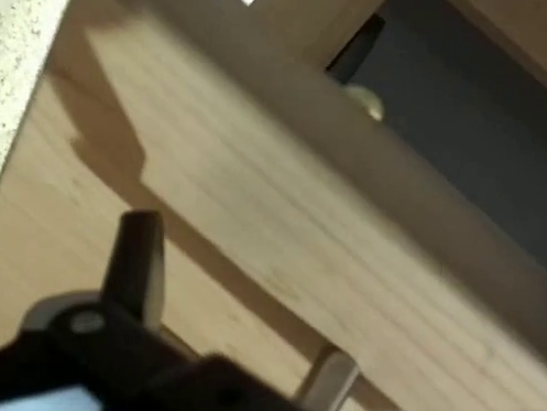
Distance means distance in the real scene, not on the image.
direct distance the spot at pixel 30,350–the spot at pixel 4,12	70.9 centimetres
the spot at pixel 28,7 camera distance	76.4 centimetres
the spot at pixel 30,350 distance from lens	11.5 centimetres
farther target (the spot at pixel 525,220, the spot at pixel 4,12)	the spot at pixel 4,12
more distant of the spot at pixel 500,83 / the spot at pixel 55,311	the spot at pixel 500,83
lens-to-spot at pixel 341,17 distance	48.6 centimetres
